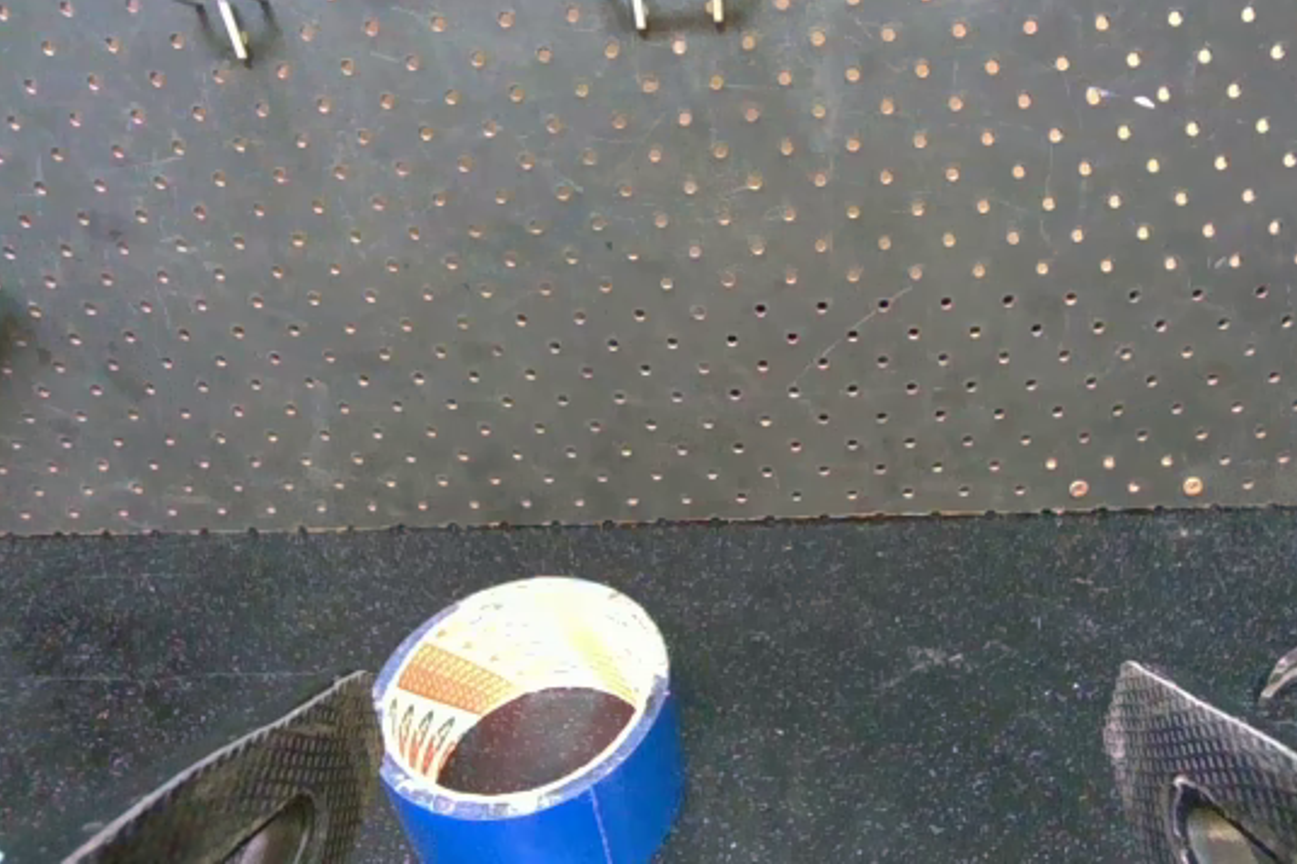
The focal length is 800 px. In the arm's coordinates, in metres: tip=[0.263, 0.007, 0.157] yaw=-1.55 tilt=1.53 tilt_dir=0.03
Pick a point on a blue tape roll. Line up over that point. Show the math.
Blue tape roll: at (598, 816)
Where the gripper would land: below the picture
Offset right in the picture ≈ -0.048 m
Offset up in the picture ≈ 0.062 m
Picture right, in the arm's axes = (cos(yaw), sin(yaw)) = (cos(-1.55), sin(-1.55)) = (0.021, -1.000)
Picture up, in the arm's axes = (-sin(yaw), cos(yaw)) = (1.000, 0.021)
Move = offset right × picture right + offset up × picture up = -0.048 × (0.021, -1.000) + 0.062 × (1.000, 0.021) = (0.061, 0.049) m
Goal = tip + move = (0.263, 0.007) + (0.061, 0.049) = (0.324, 0.056) m
Distance to move = √(0.061² + 0.049²) = 0.078 m
Lined up before the move (within 0.02 m)? 0.078 ≥ 0.02, so no
